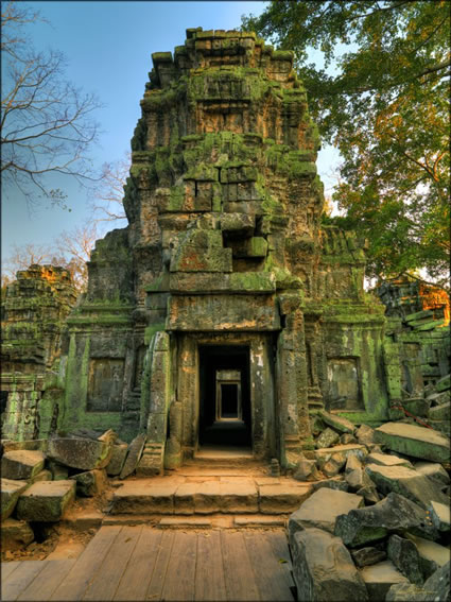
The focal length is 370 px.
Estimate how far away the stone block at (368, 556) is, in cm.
289.5
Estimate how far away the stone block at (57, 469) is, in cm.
460.5
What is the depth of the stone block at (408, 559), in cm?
279.1
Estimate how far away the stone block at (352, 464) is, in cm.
503.9
